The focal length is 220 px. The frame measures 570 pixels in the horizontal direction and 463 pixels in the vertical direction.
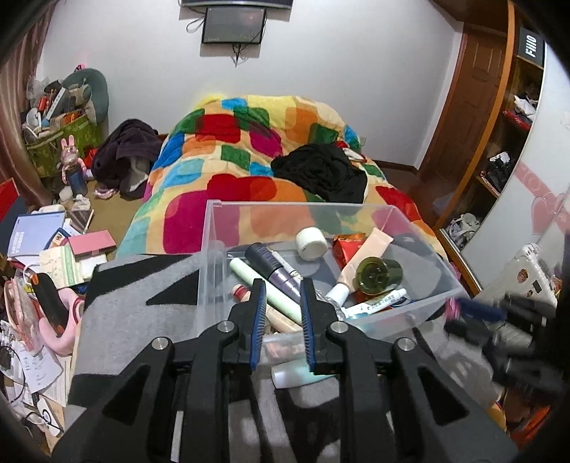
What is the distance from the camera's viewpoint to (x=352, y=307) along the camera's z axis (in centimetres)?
22.1

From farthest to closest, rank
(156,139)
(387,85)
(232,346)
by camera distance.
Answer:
(387,85) → (156,139) → (232,346)

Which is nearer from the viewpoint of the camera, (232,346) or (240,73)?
(232,346)

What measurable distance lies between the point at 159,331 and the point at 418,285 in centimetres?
30.3

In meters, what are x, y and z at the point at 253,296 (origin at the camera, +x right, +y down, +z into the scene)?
(-0.015, 0.032, 0.102)

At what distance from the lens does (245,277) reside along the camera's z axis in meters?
0.232

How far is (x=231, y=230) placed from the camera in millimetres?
258

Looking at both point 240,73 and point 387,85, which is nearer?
point 240,73

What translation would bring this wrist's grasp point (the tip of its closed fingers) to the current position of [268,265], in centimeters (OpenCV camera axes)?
(-1.8, 0.4, 10.6)

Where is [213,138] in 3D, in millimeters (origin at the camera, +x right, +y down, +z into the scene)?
(-234, -301, 647)

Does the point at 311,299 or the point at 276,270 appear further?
the point at 276,270

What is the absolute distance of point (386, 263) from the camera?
0.709 feet

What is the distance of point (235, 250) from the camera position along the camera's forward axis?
0.275 meters

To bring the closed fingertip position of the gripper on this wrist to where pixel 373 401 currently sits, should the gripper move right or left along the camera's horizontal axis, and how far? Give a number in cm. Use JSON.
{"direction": "right", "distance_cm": 2.4}

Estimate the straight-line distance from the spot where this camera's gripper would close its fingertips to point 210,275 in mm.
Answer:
71

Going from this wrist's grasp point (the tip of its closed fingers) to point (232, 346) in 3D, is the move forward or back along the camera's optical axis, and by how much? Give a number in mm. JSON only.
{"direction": "back", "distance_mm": 59}

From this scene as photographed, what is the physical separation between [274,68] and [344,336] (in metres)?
1.695

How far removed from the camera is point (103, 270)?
0.664 ft

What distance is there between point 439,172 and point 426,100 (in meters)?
0.768

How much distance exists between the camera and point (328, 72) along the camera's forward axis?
4.425 ft

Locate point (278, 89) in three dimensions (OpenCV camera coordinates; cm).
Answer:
(-5.0, -104.8, 139.6)

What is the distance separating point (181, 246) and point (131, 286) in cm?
15.7

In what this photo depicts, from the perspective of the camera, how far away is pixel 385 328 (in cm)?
17.9

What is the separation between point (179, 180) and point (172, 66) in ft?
4.062

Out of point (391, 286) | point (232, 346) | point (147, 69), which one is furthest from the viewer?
point (147, 69)

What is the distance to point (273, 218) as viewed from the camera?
0.258 metres

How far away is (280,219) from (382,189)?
557 mm
